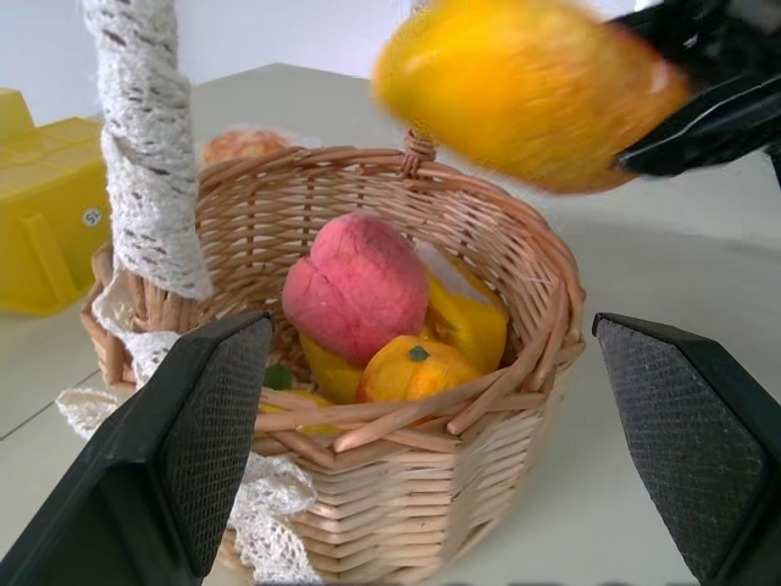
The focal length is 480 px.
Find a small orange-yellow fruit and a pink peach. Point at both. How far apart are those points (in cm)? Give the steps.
Small orange-yellow fruit: at (409, 368), depth ~ 16.3 cm
Pink peach: at (356, 297), depth ~ 20.0 cm
Difference across the image ~ 3.1 cm
Depth difference = 20.0 - 16.3 = 3.7 cm
Distance = sqrt(difference across the image**2 + depth difference**2) = sqrt(3.1**2 + 3.7**2) = 4.8 cm
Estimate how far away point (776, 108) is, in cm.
13.3
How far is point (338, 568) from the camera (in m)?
0.161
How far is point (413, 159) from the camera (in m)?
0.260
